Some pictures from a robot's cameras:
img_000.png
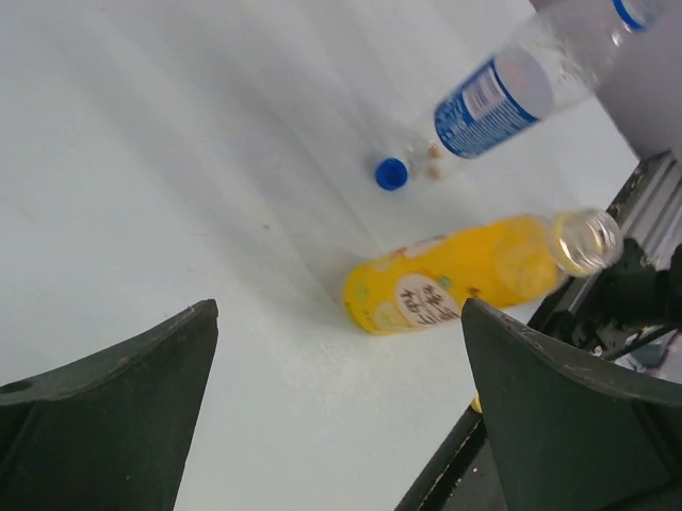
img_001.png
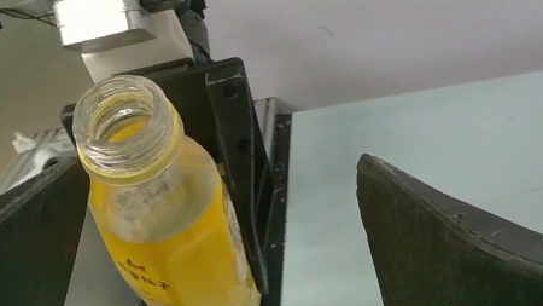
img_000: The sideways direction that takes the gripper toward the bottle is right.
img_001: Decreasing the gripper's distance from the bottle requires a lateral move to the left.
